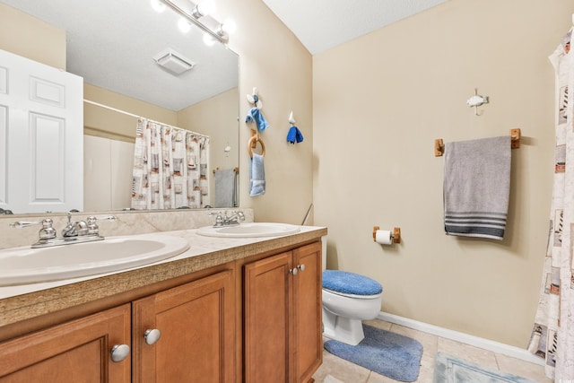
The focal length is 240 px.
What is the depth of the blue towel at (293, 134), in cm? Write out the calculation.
Endpoints: (294, 125), (294, 143)
Actual span ~ 15.3 cm
Apparent span = 143 - 125 = 18 px
Distance = focal length * actual span / apparent span = 240 * 15.3 / 18 = 204.0 cm
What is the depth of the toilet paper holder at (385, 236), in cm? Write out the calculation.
Endpoints: (372, 235), (401, 235)
Actual span ~ 22.5 cm
Apparent span = 401 - 372 = 29 px
Distance = focal length * actual span / apparent span = 240 * 22.5 / 29 = 186.2 cm
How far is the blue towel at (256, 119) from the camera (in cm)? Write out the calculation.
Endpoints: (247, 112), (268, 126)
Actual span ~ 17.4 cm
Apparent span = sqrt((268 - 247)**2 + (126 - 112)**2) = 25 px
Distance = focal length * actual span / apparent span = 240 * 17.4 / 25 = 167.0 cm
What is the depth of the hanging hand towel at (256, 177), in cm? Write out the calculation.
Endpoints: (257, 153), (256, 196)
Actual span ~ 28.3 cm
Apparent span = sqrt((257 - 256)**2 + (196 - 153)**2) = 43 px
Distance = focal length * actual span / apparent span = 240 * 28.3 / 43 = 158.0 cm
